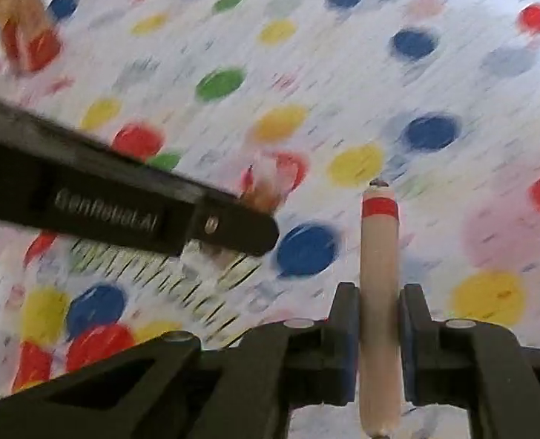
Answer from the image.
nearer item, point (x=101, y=197) vs point (x=288, y=131) ... point (x=101, y=197)
the sausage stick at pixel (x=380, y=293) range from camera ... 13.4 centimeters
distance from the sausage stick at pixel (x=380, y=293) to point (x=354, y=51) ... 39.7 centimeters
camera-to-point (x=354, y=51) distance ... 48.9 centimeters
point (x=239, y=157) range from camera ... 41.7 centimeters
camera range to point (x=327, y=250) ... 34.1 centimeters
